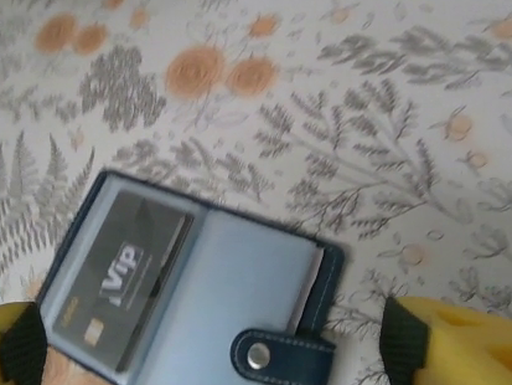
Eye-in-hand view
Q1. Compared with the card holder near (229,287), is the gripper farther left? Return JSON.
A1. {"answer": true}

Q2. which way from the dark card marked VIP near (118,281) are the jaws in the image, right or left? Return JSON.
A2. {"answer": "right"}

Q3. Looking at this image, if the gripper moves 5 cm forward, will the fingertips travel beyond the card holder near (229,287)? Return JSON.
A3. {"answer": false}

